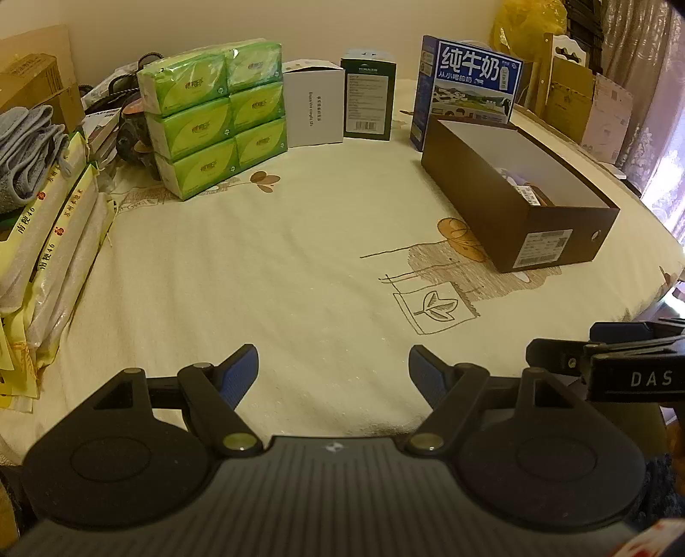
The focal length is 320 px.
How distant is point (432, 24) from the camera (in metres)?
1.095

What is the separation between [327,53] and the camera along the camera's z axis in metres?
1.130

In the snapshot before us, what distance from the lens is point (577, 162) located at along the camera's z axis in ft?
2.683

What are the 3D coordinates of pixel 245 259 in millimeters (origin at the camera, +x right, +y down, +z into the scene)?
(-120, -17, 425)

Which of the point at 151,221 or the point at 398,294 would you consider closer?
the point at 398,294

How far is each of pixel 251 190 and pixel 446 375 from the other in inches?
20.49

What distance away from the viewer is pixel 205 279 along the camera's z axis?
0.397 metres

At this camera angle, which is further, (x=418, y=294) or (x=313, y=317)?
(x=418, y=294)

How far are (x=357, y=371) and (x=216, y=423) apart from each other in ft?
0.855

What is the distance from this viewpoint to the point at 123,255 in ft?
1.402

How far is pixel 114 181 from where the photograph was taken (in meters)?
0.584

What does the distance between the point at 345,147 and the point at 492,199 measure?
385 mm

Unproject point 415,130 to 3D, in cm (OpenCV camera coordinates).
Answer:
(20.1, -34.5, 70.9)

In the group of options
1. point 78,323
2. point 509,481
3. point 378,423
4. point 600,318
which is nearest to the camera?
point 509,481

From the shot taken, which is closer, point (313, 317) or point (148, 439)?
point (148, 439)

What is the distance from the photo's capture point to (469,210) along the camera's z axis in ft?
1.587

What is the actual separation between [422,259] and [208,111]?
1.401ft

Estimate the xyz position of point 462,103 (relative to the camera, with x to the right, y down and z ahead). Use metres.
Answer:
(0.290, -0.379, 0.607)

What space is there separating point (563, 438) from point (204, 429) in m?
0.082

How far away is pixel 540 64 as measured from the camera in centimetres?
102.3

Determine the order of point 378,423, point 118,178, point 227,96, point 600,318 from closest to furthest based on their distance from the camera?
point 378,423
point 600,318
point 227,96
point 118,178

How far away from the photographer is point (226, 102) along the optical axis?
0.487 meters

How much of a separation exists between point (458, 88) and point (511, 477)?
0.736m
